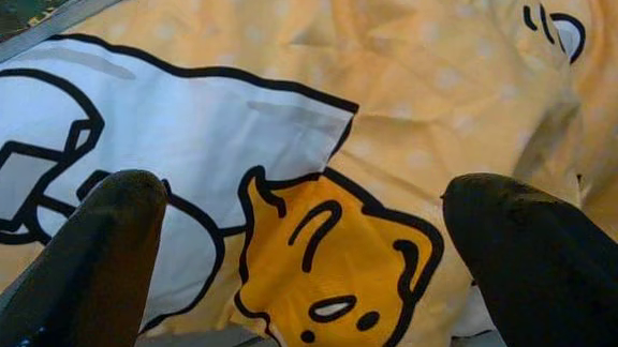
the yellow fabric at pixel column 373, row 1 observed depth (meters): 0.244
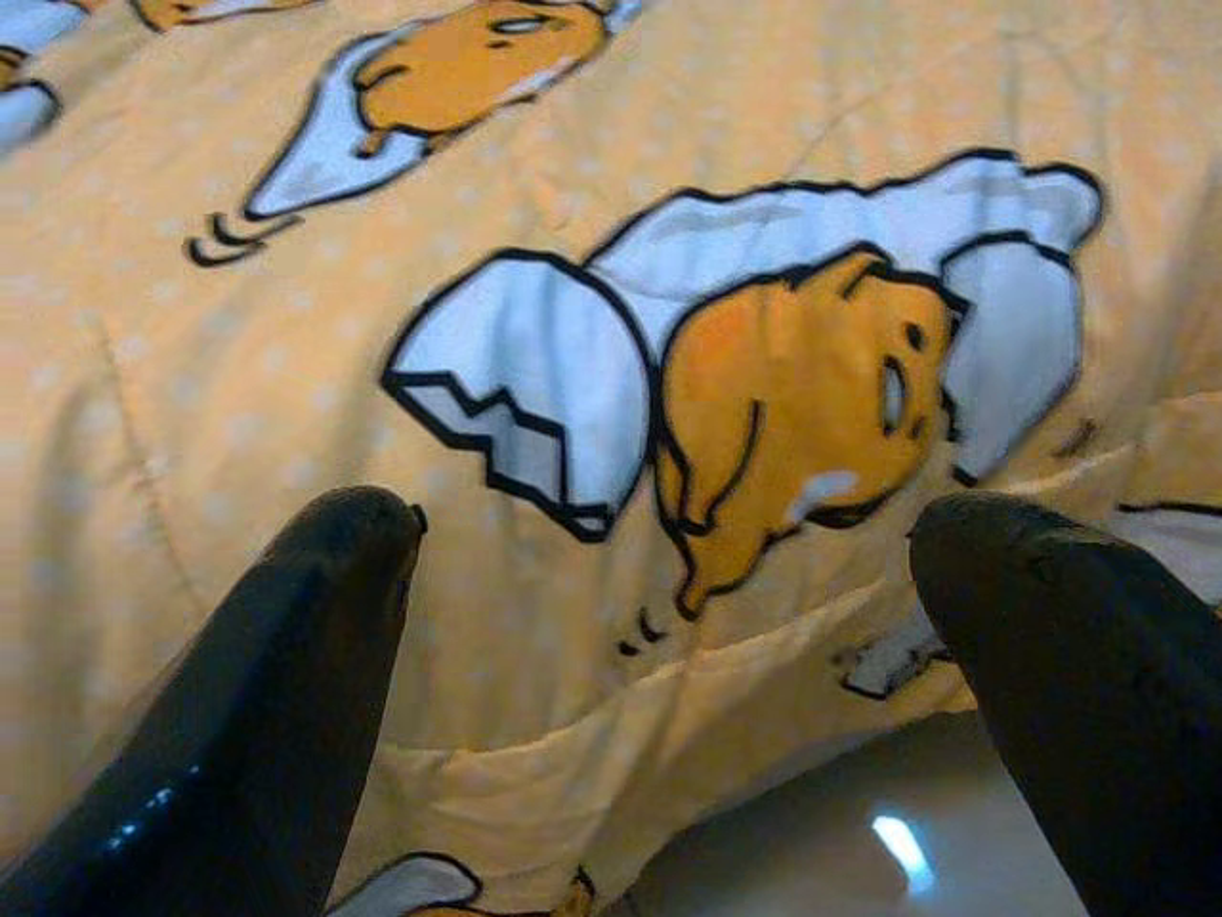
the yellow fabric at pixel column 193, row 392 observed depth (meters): 0.272
